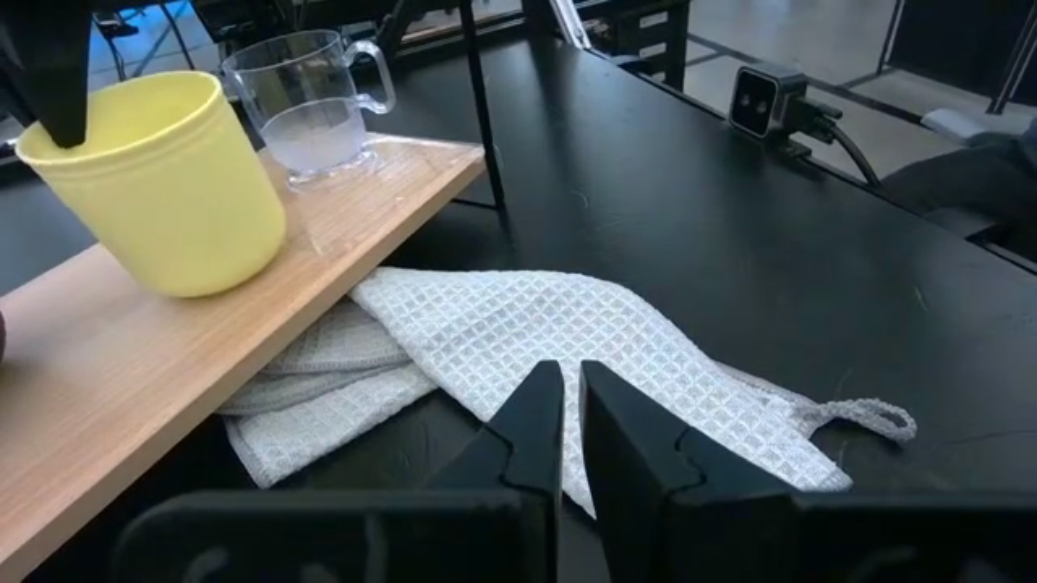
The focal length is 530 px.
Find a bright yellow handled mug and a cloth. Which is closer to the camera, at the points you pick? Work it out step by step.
Bright yellow handled mug: at (164, 185), depth: about 23.7 cm
Cloth: at (480, 323), depth: about 26.5 cm
Comparison: 23.7 < 26.5
Closer to the camera: bright yellow handled mug
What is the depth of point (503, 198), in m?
0.38
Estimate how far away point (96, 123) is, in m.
0.25
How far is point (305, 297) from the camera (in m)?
0.27
